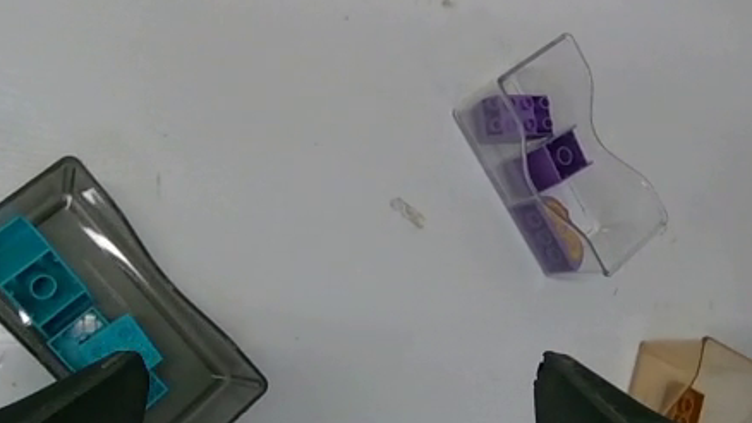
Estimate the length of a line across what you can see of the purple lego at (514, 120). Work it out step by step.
Physical size ≈ 6.2 cm
Edge pixels: (474, 120), (551, 120)
Size in pixels = 551 − 474 = 77 px
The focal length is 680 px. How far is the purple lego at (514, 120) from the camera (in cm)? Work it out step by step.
Depth = focal length × physical size / size in pixels = 680 × 6.2 / 77 = 54.8 cm
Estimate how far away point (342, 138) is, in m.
0.468
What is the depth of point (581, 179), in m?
0.555
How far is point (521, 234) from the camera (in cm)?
52.6
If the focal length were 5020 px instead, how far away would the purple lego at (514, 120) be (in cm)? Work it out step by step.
Depth = focal length × physical size / size in pixels = 5020 × 6.2 / 77 = 404.2 cm
